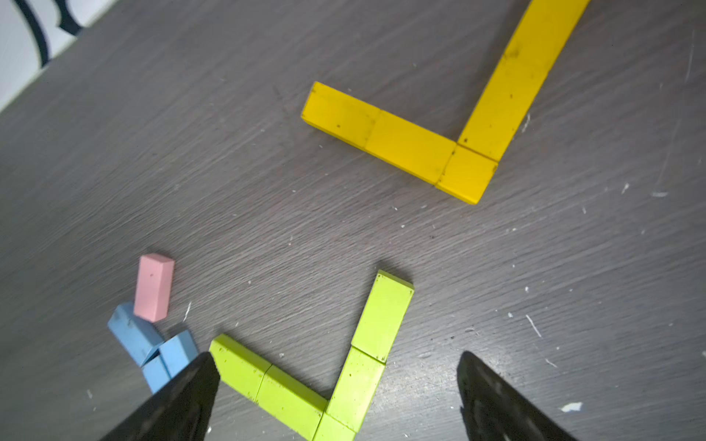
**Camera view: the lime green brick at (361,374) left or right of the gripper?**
right

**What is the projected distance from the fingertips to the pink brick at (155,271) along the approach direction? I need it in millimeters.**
143 millimeters

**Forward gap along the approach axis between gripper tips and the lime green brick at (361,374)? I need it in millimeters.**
66 millimeters

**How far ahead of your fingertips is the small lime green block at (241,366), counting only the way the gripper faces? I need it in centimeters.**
8.8 centimeters

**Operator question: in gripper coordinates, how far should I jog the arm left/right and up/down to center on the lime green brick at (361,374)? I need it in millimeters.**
right 15 millimeters; down 105 millimeters

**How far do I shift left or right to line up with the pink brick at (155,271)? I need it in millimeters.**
left 195 millimeters

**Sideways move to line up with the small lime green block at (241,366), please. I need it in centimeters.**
left 9.6 centimeters

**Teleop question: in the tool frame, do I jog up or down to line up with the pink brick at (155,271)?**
down

